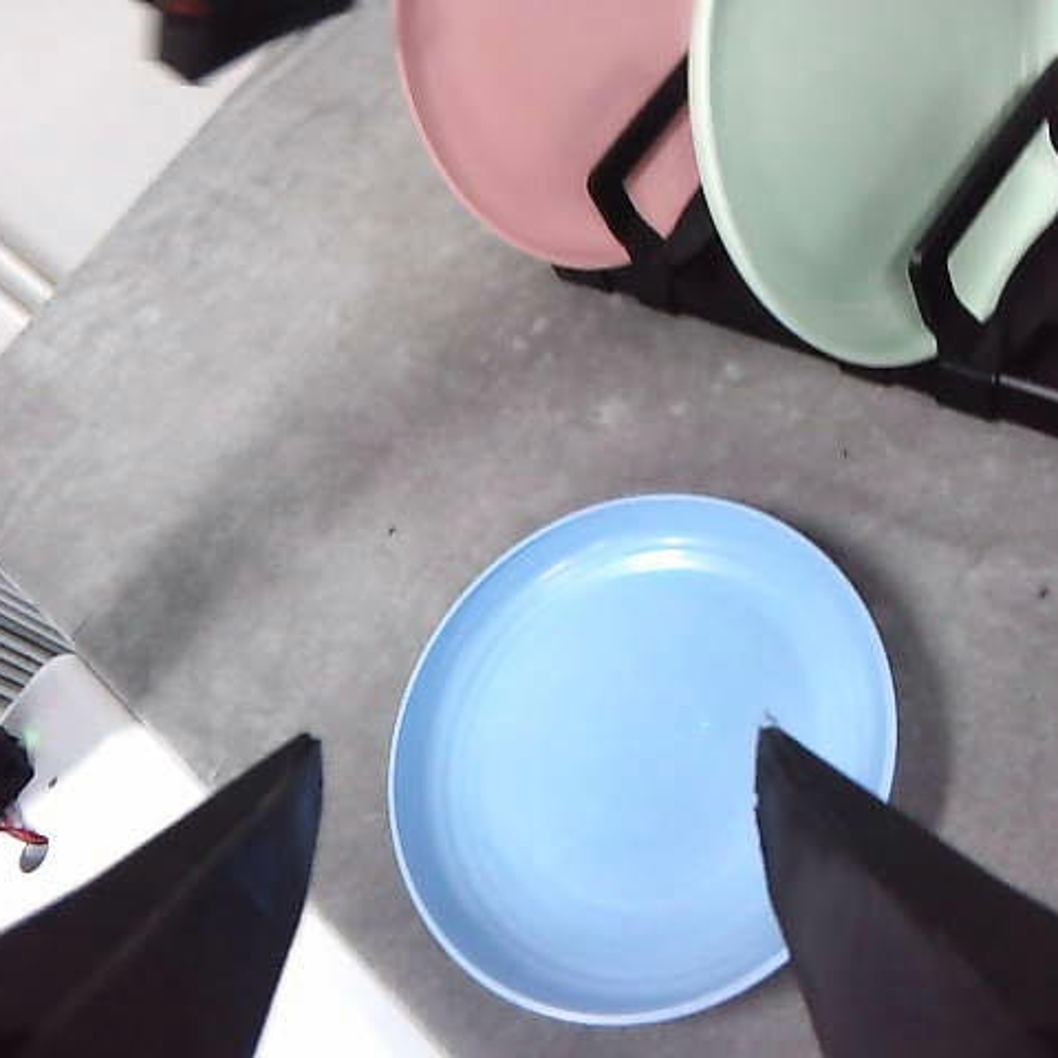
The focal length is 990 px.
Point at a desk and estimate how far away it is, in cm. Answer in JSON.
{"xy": [206, 397], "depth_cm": 65.4}
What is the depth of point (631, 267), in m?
0.50
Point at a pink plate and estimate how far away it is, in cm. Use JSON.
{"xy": [530, 109], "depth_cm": 48.2}
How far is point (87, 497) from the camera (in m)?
0.66
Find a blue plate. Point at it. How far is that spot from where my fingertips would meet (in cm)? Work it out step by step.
Where the fingertips would meet: at (541, 764), depth: about 12.3 cm
Blue plate: at (644, 750), depth: about 38.2 cm
Forward = object depth - fingertip depth = 38.2 - 12.3 = 25.9 cm
Right of the fingertips: about 4.2 cm
Down from the fingertips: about 5.7 cm
Straight-line distance = sqrt(forward^2 + right^2 + down^2) = sqrt(25.9^2 + 4.2^2 + 5.7^2) = 26.9 cm
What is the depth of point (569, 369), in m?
0.52
